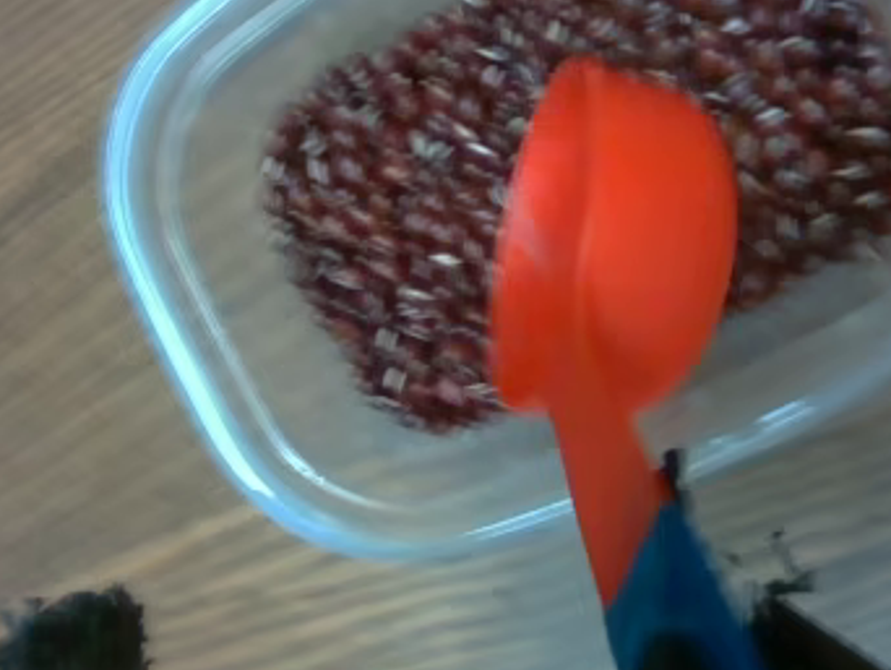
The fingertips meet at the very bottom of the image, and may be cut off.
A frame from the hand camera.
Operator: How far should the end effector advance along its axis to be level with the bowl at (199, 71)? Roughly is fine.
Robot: 10cm.
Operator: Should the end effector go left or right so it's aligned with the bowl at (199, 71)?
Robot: Left.
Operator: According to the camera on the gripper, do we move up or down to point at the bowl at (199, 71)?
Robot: Up.
